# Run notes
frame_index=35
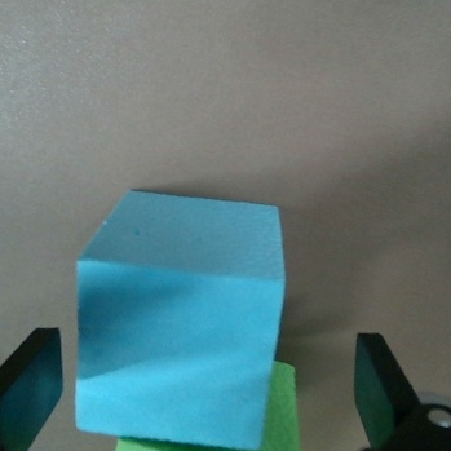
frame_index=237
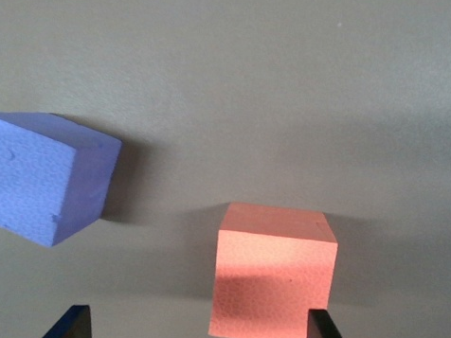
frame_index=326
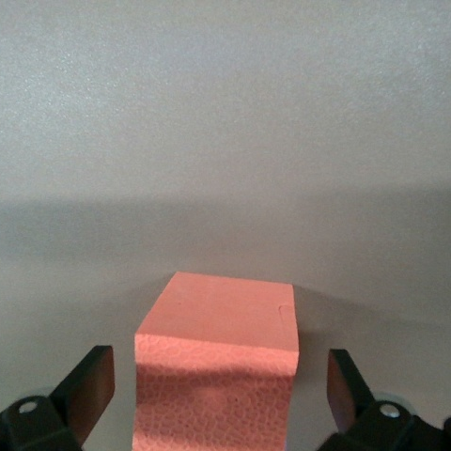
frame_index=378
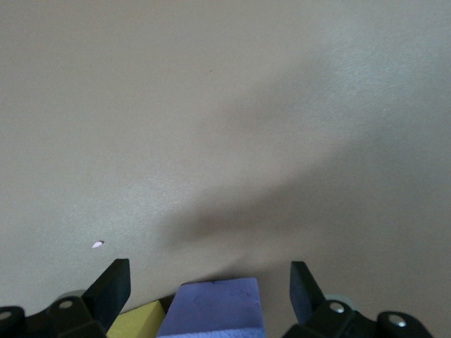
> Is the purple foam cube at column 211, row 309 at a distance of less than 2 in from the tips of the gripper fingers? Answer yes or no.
yes
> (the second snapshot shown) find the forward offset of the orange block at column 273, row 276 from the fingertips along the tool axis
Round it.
about 1 in
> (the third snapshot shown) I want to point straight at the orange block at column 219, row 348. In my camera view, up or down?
up
